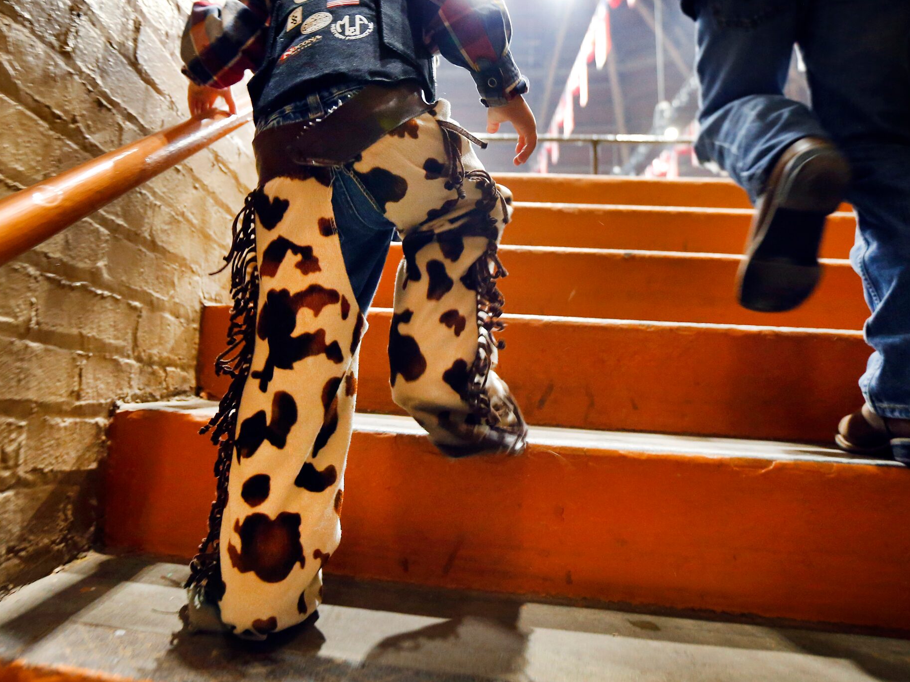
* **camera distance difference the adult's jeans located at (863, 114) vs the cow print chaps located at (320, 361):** 7.9 inches
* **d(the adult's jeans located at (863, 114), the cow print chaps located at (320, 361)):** 37.7 inches
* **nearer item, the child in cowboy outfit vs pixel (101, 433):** the child in cowboy outfit
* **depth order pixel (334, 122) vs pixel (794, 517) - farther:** pixel (794, 517)
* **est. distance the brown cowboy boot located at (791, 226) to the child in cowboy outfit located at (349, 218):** 24.8 inches
